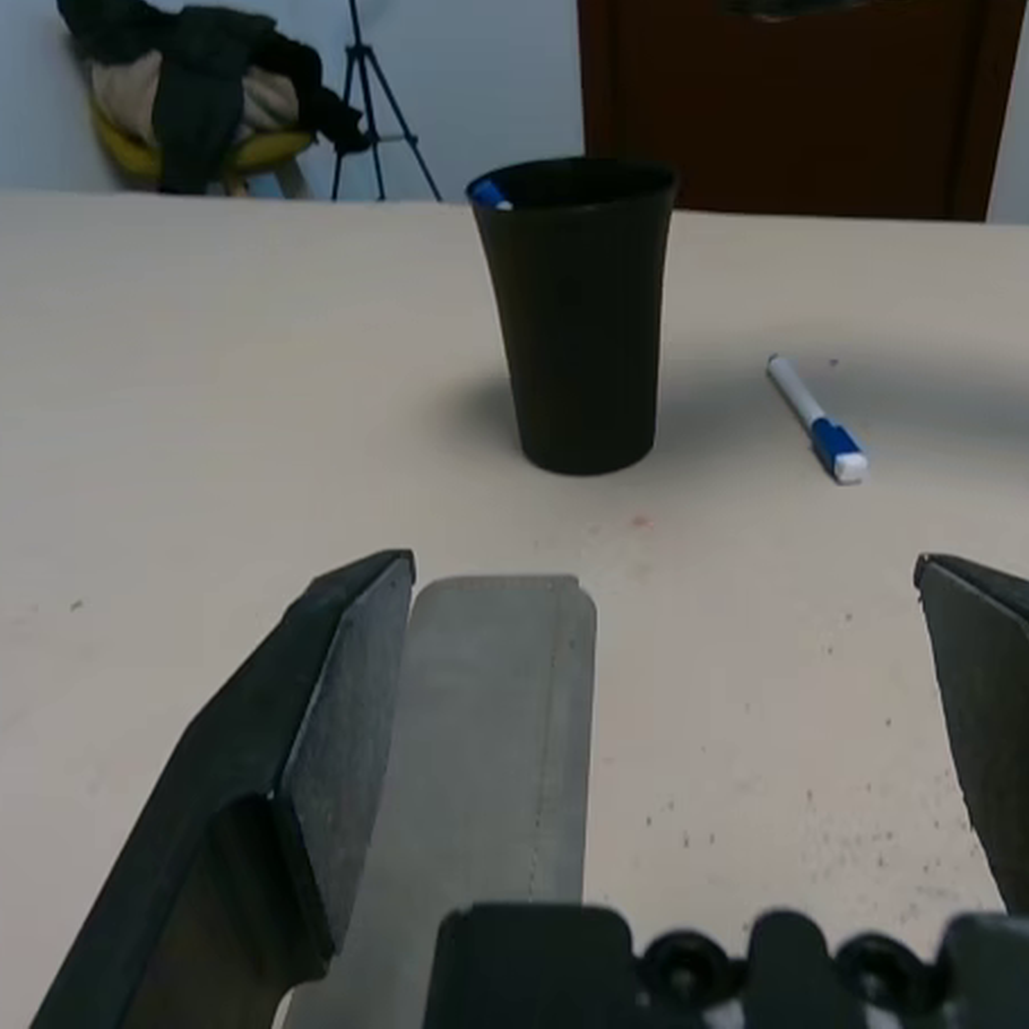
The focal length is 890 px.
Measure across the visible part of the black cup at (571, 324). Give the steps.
True size ≈ 13.1 cm
Endpoints: (571, 159), (571, 473)
Apparent size = 473 - 159 = 314 px
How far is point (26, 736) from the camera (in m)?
0.271
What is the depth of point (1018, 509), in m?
0.334
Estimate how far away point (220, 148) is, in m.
1.445
